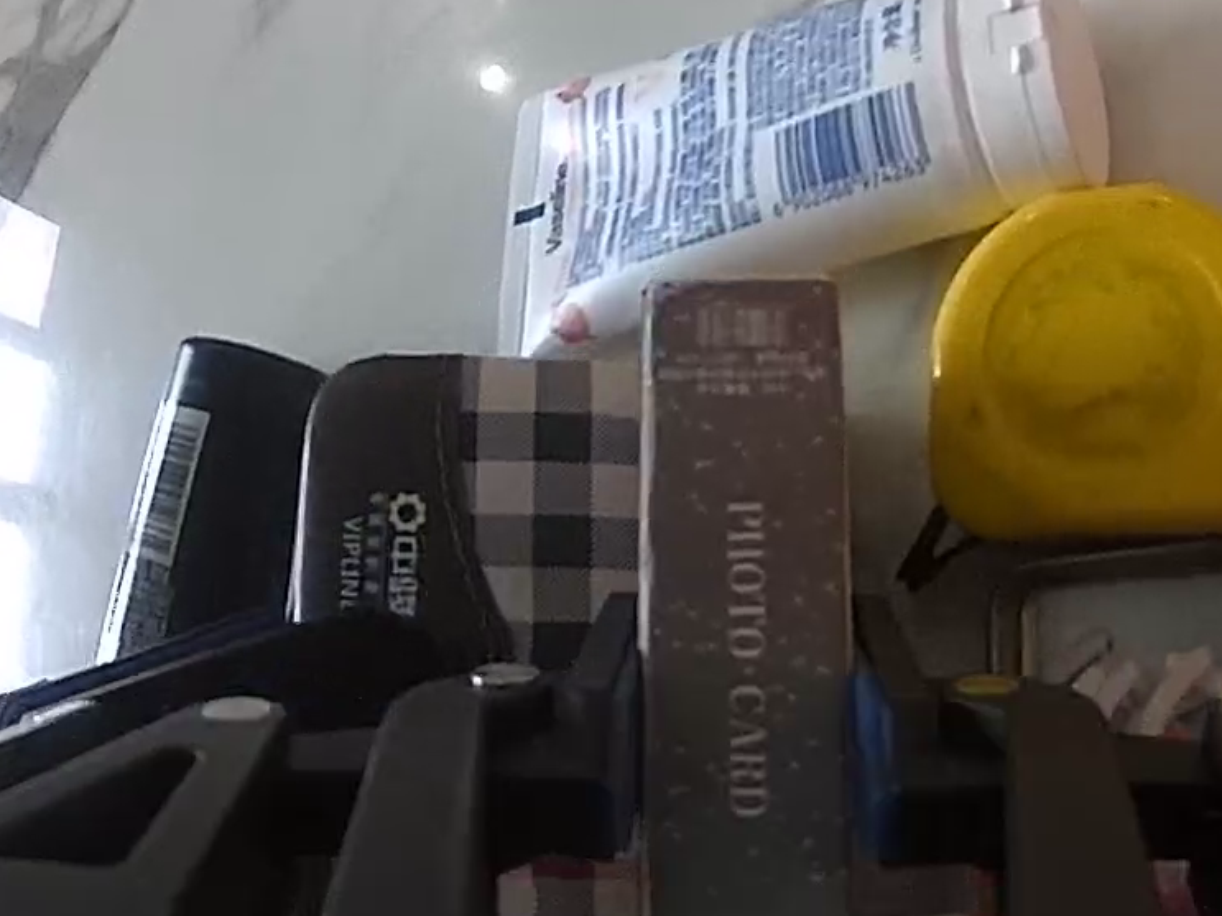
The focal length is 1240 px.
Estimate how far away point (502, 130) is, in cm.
25.2
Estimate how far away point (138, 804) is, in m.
0.07
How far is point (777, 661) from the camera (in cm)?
11.8
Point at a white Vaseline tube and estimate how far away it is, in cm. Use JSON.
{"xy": [902, 115], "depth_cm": 17.9}
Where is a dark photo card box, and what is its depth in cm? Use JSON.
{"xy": [747, 517], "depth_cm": 12.4}
